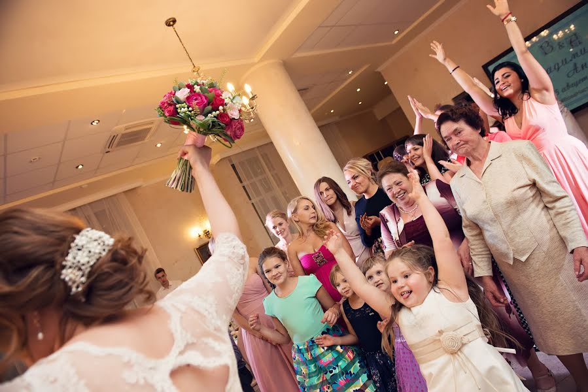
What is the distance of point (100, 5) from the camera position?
316 centimetres

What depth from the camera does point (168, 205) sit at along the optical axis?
8.66m

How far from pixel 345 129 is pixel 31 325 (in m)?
12.0

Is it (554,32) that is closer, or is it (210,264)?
(210,264)

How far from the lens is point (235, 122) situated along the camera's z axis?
2031 millimetres

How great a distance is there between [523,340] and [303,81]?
18.1 feet

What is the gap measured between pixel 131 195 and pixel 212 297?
7.81 metres

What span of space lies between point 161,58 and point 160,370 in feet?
13.2

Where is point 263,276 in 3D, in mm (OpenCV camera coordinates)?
(-300, 799, 4059)

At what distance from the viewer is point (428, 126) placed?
8.02 m

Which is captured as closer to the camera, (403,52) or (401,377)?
(401,377)

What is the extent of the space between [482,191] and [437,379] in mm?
993

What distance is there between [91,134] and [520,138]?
466 centimetres

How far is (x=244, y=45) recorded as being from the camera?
489 cm

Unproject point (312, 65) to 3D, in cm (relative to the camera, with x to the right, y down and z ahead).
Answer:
(29, -202, 632)

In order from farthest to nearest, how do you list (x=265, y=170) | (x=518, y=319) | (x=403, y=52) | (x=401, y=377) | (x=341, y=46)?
(x=265, y=170) → (x=403, y=52) → (x=341, y=46) → (x=518, y=319) → (x=401, y=377)

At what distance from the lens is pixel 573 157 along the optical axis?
105 inches

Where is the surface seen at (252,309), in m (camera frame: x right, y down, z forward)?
(-0.39, 1.08, 3.87)

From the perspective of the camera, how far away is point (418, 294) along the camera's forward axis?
1901 millimetres

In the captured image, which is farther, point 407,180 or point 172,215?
point 172,215

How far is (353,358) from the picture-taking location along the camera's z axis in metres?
2.62

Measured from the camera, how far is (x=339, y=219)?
384 centimetres

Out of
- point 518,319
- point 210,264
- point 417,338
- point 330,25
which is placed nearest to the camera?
point 210,264
